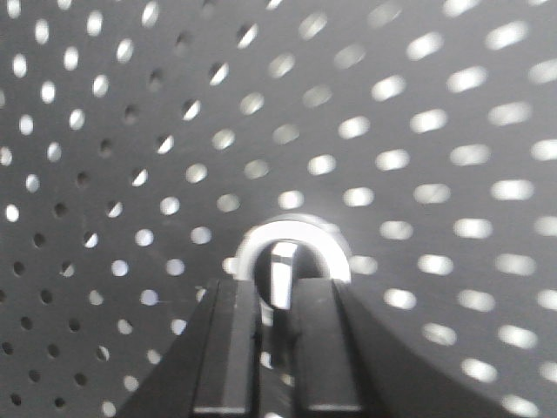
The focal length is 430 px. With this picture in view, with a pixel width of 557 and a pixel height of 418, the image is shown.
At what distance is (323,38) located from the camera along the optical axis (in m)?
0.143

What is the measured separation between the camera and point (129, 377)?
17.3 cm

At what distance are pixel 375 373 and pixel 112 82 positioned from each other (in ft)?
0.454

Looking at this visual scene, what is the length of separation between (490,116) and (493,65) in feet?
0.050

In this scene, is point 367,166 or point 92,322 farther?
point 92,322

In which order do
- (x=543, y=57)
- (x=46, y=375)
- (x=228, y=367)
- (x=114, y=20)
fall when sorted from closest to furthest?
(x=228, y=367), (x=543, y=57), (x=114, y=20), (x=46, y=375)

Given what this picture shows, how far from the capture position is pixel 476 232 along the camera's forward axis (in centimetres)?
13.8

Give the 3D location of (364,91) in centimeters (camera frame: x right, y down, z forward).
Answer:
(2.9, -3.4, 14.2)

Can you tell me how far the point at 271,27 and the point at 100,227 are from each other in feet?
0.328

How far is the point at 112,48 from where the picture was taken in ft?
0.521

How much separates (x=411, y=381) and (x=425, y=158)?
88 mm

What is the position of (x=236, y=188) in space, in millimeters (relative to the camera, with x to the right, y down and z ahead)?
(-15, -2, 156)

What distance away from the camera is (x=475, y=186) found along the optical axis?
13.8 cm

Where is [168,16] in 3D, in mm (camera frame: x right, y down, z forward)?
(-38, -63, 153)

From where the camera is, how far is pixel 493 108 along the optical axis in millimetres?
135

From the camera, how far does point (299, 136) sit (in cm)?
14.8

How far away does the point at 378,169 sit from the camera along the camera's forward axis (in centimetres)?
14.3

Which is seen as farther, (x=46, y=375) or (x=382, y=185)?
(x=46, y=375)

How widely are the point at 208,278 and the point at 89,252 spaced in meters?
0.051

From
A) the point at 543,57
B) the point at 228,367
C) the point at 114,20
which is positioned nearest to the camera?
the point at 228,367

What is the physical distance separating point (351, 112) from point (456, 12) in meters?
0.043

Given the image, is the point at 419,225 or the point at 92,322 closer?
the point at 419,225

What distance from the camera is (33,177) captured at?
173 mm
